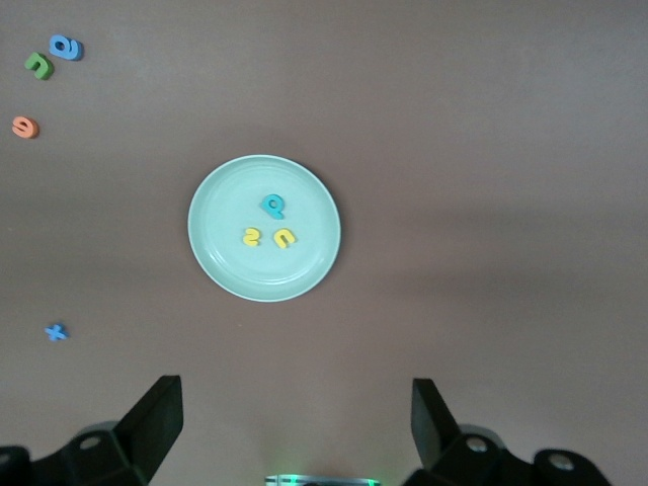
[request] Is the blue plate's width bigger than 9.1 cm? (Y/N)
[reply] Y
